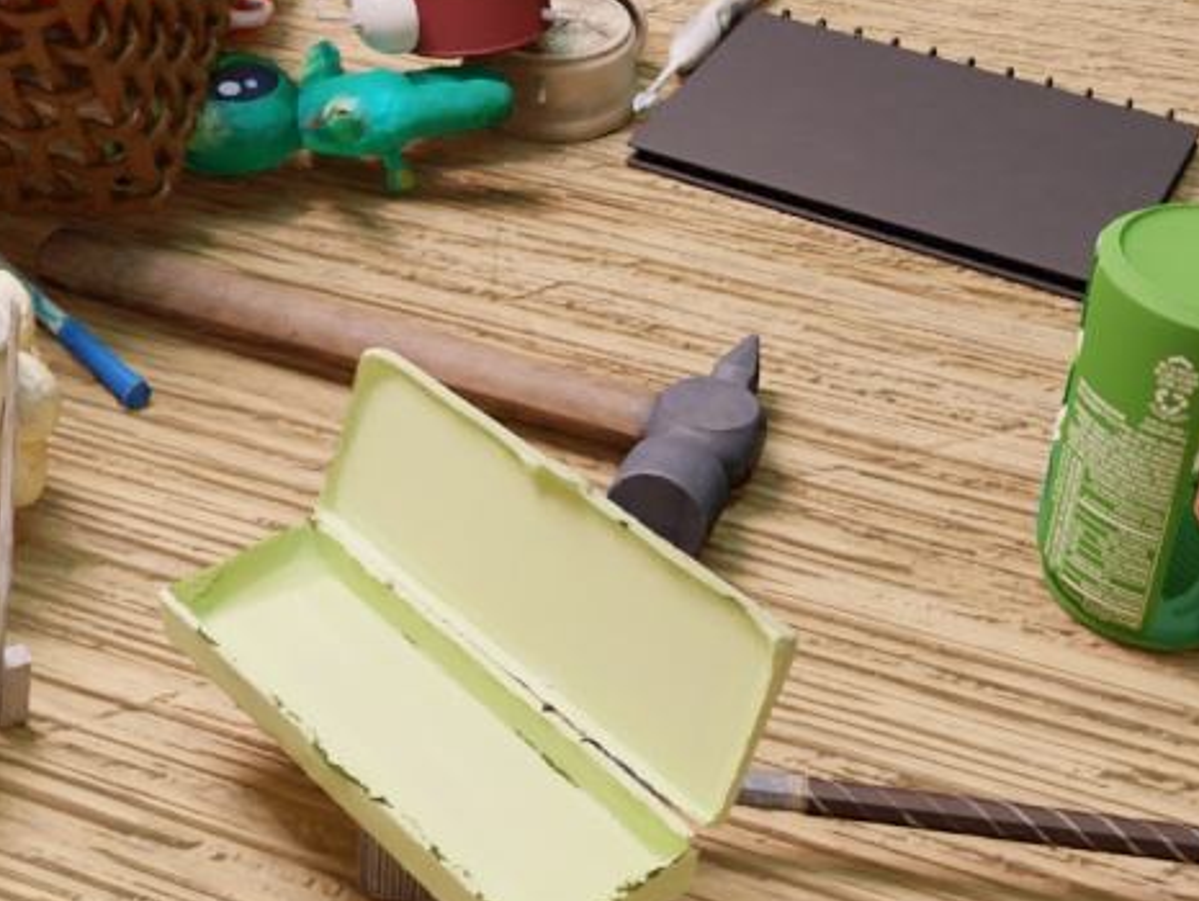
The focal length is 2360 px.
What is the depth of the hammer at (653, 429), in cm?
97.2
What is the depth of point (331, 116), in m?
1.064
